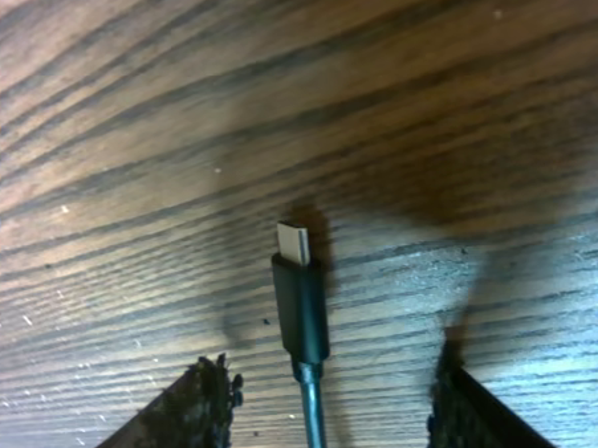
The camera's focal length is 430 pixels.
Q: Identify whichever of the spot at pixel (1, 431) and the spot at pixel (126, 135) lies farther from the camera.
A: The spot at pixel (1, 431).
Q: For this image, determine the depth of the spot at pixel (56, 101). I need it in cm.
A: Approximately 8.7 centimeters.
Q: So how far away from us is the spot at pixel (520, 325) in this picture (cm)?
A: It's roughly 8.2 centimeters from the lens.
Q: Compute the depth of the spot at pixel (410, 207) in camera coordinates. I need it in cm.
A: 7.6 centimeters, roughly.
